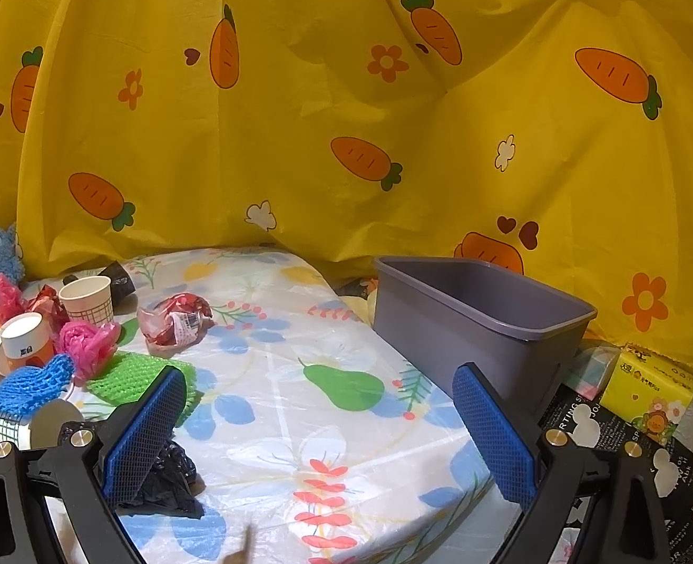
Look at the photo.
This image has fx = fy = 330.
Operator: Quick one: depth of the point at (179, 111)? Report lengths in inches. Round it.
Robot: 18 inches
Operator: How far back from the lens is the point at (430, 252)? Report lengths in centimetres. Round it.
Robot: 74 centimetres
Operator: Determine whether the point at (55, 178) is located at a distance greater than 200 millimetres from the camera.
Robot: Yes
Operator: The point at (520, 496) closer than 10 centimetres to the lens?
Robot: Yes
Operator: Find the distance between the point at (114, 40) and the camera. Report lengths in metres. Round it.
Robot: 0.38 metres
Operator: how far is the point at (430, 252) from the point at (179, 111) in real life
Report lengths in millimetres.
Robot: 600 millimetres
